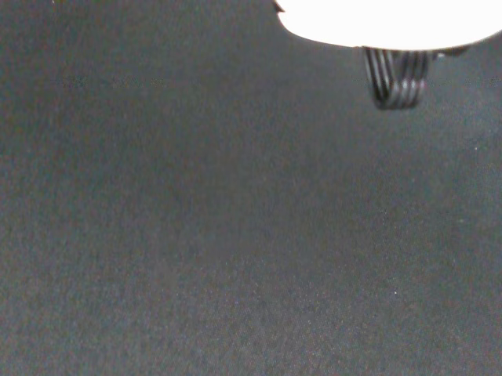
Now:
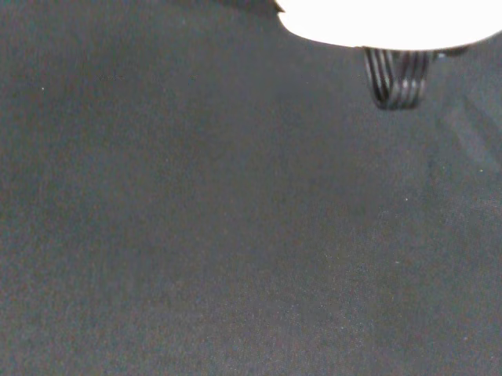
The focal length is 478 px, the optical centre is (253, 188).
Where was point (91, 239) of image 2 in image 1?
[109, 183]
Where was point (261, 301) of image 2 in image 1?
[303, 260]
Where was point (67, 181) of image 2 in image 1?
[81, 114]
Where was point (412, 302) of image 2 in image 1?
[474, 266]
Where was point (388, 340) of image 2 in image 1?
[446, 307]
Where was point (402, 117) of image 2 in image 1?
[474, 53]
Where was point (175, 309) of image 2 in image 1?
[205, 266]
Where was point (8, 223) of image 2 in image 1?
[12, 161]
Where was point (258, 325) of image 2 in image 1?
[299, 287]
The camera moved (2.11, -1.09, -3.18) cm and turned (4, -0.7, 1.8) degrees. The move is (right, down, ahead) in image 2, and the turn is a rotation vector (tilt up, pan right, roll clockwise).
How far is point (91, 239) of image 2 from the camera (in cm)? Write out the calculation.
Match in image 1: (109, 183)
Lens distortion: small
Corrected for the turn = (109, 183) rotated by (-4, 0.7, -1.8) degrees = (116, 221)
Shift in x = 116 - 91 = 25 px
Pixels from centre = 116 - 253 = -137 px
Depth = (focal length * move right - pixels from centre * move ahead) / shift = (478 * 2.11 - (-137) * (-3.18)) / 25 = (1008.58 - 435.66) / 25 = 572.92 / 25 = 22.9 cm
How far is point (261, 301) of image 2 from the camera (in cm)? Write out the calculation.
Match in image 1: (303, 260)
Lens distortion: small
Corrected for the turn = (303, 260) rotated by (-4, 0.7, -1.8) degrees = (312, 293)
Shift in x = 312 - 261 = 51 px
Pixels from centre = 312 - 253 = 59 px
Depth = (focal length * move right - pixels from centre * move ahead) / shift = (478 * 2.11 - 59 * (-3.18)) / 51 = (1008.58 - (-187.62)) / 51 = 1196.2 / 51 = 23.5 cm
